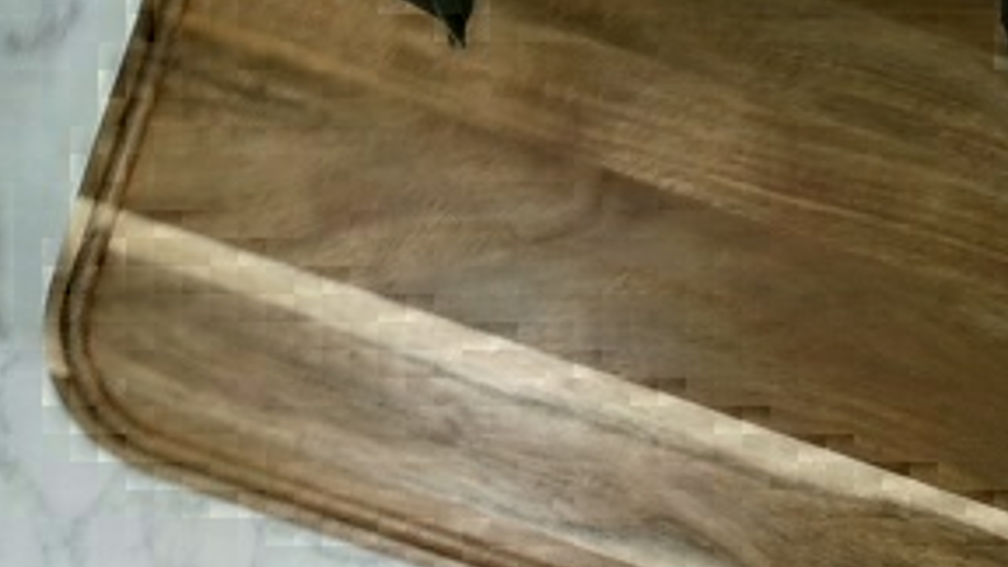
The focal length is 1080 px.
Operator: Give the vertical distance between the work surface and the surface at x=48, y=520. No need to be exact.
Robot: 0cm
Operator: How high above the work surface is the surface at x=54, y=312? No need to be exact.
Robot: 2cm
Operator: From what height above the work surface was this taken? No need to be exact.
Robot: 41cm
